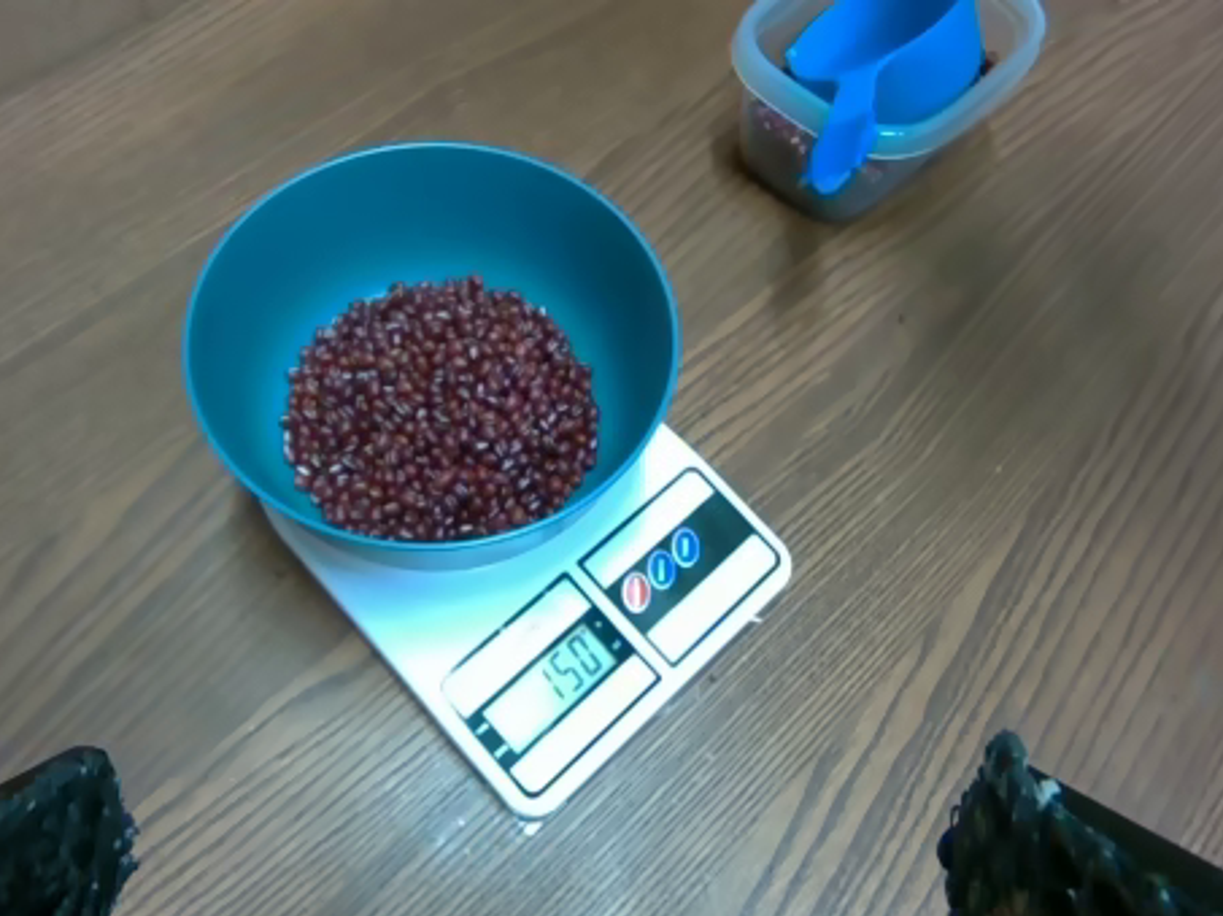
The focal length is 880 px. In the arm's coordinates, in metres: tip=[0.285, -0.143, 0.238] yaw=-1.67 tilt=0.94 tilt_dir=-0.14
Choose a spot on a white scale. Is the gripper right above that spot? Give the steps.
White scale: pixel (544, 644)
Spot straight below the gripper: (515, 902)
Offset right in the picture ≈ 0.007 m
Offset up in the picture ≈ 0.089 m
Picture right, in the arm's axes = (cos(yaw), sin(yaw)) = (cos(-1.67), sin(-1.67)) = (-0.099, -0.995)
Picture up, in the arm's axes = (-sin(yaw), cos(yaw)) = (0.995, -0.099)
Move = offset right × picture right + offset up × picture up = 0.007 × (-0.099, -0.995) + 0.089 × (0.995, -0.099) = (0.088, -0.016) m
Goal = tip + move = (0.285, -0.143) + (0.088, -0.016) = (0.373, -0.159) m
Length of the move = √(0.088² + (-0.016)²) = 0.089 m
Lined up (within 0.02 m)? 0.089 ≥ 0.02, so no
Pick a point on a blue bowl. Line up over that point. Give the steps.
Blue bowl: pixel (425, 212)
Spot straight below the gripper: (515, 902)
Offset right in the picture ≈ -0.046 m
Offset up in the picture ≈ 0.248 m
Picture right, in the arm's axes = (cos(yaw), sin(yaw)) = (cos(-1.67), sin(-1.67)) = (-0.099, -0.995)
Picture up, in the arm's axes = (-sin(yaw), cos(yaw)) = (0.995, -0.099)
Move = offset right × picture right + offset up × picture up = -0.046 × (-0.099, -0.995) + 0.248 × (0.995, -0.099) = (0.251, 0.021) m
Goal = tip + move = (0.285, -0.143) + (0.251, 0.021) = (0.536, -0.122) m
Length of the move = √(0.251² + 0.021²) = 0.252 m
Lined up before moving (within 0.02 m)? 0.252 ≥ 0.02, so no
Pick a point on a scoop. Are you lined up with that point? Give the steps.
Scoop: pixel (905, 63)
Spot straight below the gripper: (515, 902)
Offset right in the picture ≈ 0.164 m
Offset up in the picture ≈ 0.341 m
Picture right, in the arm's axes = (cos(yaw), sin(yaw)) = (cos(-1.67), sin(-1.67)) = (-0.099, -0.995)
Picture up, in the arm's axes = (-sin(yaw), cos(yaw)) = (0.995, -0.099)
Move = offset right × picture right + offset up × picture up = 0.164 × (-0.099, -0.995) + 0.341 × (0.995, -0.099) = (0.323, -0.197) m
Goal = tip + move = (0.285, -0.143) + (0.323, -0.197) = (0.608, -0.340) m
Length of the move = √(0.323² + (-0.197)²) = 0.378 m
Lined up (within 0.02 m)? 0.378 ≥ 0.02, so no
